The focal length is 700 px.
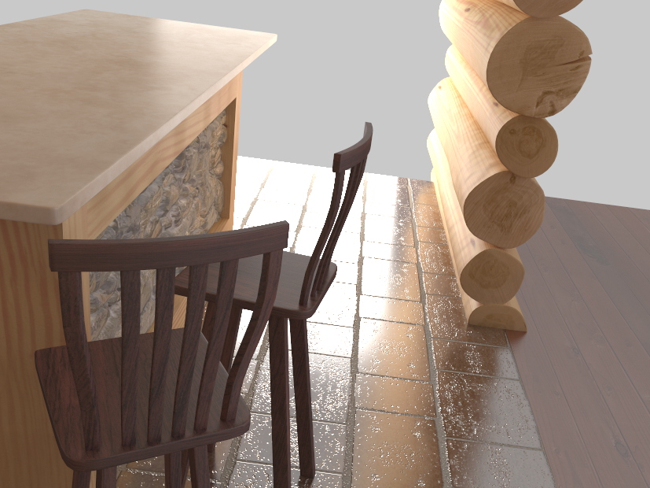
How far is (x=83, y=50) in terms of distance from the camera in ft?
9.88

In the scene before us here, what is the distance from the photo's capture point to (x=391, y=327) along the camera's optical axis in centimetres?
366

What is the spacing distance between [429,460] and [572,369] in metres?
1.15

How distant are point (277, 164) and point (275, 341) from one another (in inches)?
166

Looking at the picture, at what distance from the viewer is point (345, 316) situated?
3.73 metres

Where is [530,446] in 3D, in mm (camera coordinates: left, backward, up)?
(-854, -2861, -842)

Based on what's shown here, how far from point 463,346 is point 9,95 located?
7.86 ft

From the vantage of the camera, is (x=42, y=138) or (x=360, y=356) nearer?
(x=42, y=138)

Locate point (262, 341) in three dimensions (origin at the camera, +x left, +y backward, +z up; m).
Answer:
(0.30, -3.39, -0.48)

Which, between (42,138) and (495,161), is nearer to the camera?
(42,138)

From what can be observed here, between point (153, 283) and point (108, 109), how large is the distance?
1.00m

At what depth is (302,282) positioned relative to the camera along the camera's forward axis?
2.10 m

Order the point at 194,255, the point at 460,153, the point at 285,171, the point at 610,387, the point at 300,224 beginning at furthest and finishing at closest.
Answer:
the point at 285,171 > the point at 300,224 > the point at 460,153 > the point at 610,387 > the point at 194,255

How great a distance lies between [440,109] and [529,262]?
4.72 feet

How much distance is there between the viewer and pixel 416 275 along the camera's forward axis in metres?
4.32

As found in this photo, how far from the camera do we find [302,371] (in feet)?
7.72

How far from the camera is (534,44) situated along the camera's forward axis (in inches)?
123

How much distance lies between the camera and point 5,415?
6.59 feet

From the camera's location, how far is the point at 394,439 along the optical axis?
2.81 meters

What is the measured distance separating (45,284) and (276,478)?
37.1 inches

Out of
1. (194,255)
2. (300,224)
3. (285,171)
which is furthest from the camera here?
(285,171)

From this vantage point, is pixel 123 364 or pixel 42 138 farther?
pixel 42 138

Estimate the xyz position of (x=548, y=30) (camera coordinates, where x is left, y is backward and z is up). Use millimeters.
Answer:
(-992, -3101, 947)
